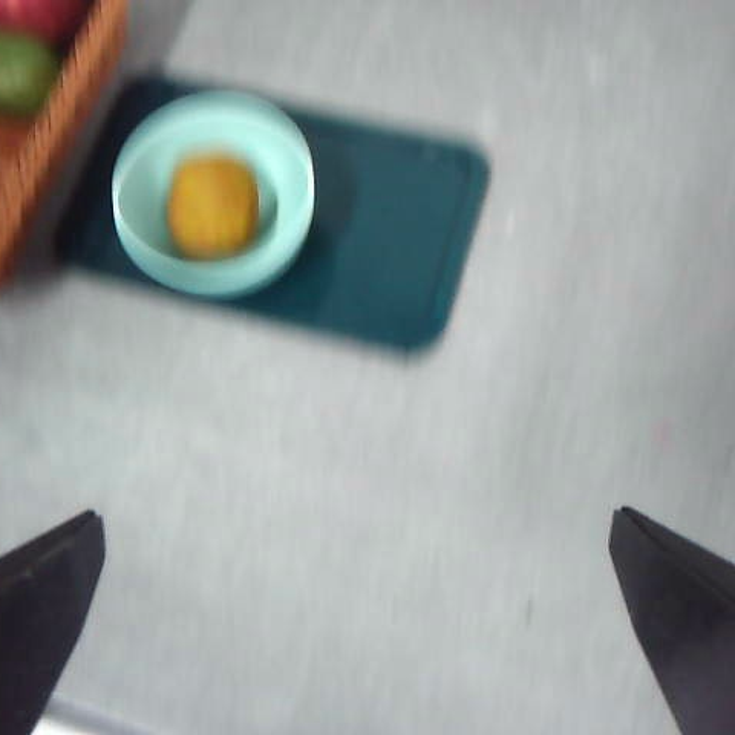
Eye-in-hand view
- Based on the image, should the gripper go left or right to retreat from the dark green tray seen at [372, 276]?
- left
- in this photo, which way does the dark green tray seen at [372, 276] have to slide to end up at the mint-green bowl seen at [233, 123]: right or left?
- left
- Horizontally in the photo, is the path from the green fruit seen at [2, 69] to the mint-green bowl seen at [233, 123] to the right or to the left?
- right
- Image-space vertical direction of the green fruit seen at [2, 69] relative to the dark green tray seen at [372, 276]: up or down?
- up
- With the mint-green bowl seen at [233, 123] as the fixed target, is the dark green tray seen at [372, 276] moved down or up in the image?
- up
